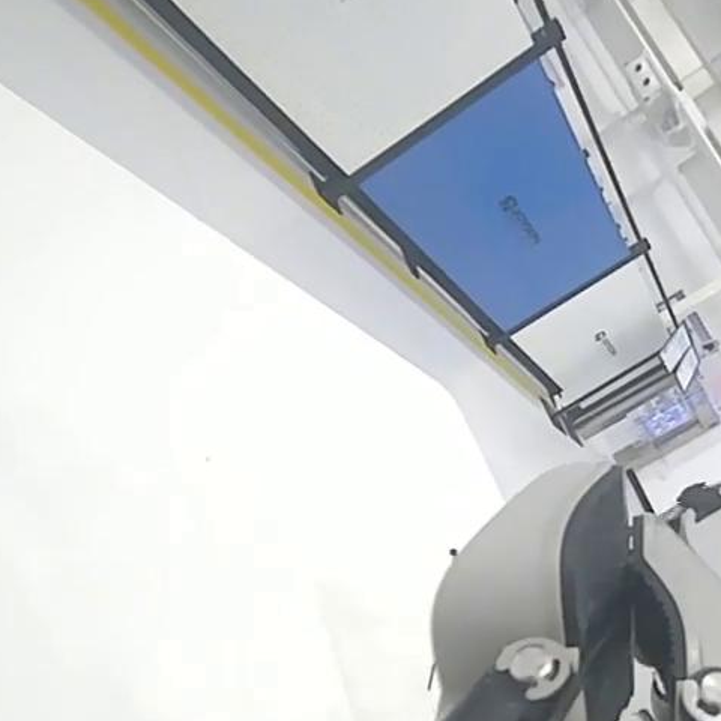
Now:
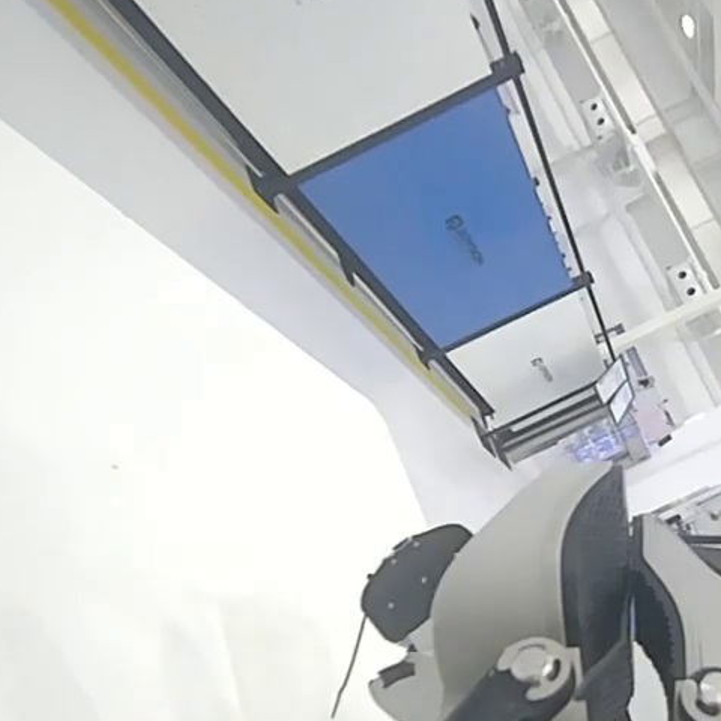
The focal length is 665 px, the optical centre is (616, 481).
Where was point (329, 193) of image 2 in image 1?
[389, 188]
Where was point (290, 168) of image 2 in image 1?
[350, 169]
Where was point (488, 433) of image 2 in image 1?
[558, 412]
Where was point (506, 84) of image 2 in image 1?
[549, 54]
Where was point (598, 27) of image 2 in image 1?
out of view
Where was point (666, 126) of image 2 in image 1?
[714, 77]
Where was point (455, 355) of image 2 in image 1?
[520, 337]
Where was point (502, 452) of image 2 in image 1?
[572, 430]
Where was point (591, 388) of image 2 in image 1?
[655, 357]
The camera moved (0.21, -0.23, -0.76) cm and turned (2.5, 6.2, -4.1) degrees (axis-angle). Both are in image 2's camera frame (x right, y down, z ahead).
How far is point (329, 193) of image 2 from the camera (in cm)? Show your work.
Same point in image 1: (389, 188)
Lens distortion: small
With the camera's turn undone = (389, 188) rotated by (-2.5, -6.2, 4.1) degrees = (332, 192)
Parallax in x = 332 - 329 = 3 px, too small to triangulate
Depth ≈ 185.4 cm
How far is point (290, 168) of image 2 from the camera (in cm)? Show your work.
Same point in image 1: (350, 169)
Lens distortion: small
With the camera's turn undone = (350, 169) rotated by (-2.5, -6.2, 4.1) degrees = (292, 168)
Parallax in x = 292 - 290 = 2 px, too small to triangulate
Depth ≈ 176.8 cm
